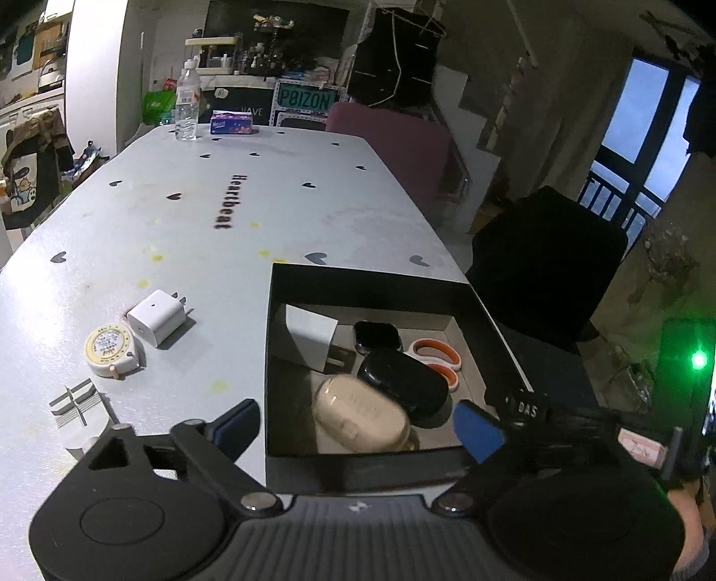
Comparing how far the smartwatch at [377, 335] and the beige earbud case at [358, 414] are from the camera, the farther is the smartwatch.
Comparing how far the white charger at [310, 338] and the tissue pack at [232, 123] are from the camera, the farther is the tissue pack.
Comparing how far the black open box at [371, 275] and the black case at [402, 386] are from the camera, the farther is the black open box.
Comparing how far the grey-and-white holder at [78, 406] and the spot at pixel [310, 235] are from the camera, the farther is the spot at pixel [310, 235].
